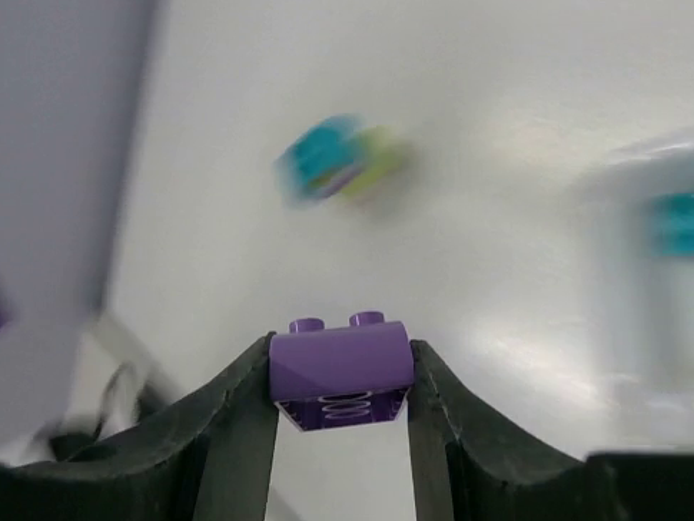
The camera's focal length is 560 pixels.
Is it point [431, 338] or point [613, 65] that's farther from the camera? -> point [431, 338]
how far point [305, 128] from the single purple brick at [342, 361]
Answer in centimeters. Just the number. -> 41.8
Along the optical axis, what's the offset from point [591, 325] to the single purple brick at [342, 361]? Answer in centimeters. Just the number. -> -20.4
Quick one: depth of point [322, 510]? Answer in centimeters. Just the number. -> 48.2
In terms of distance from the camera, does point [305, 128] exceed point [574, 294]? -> yes
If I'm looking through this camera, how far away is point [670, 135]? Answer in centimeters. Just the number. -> 30.2
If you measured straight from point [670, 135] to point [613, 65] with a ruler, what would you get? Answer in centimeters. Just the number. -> 5.6
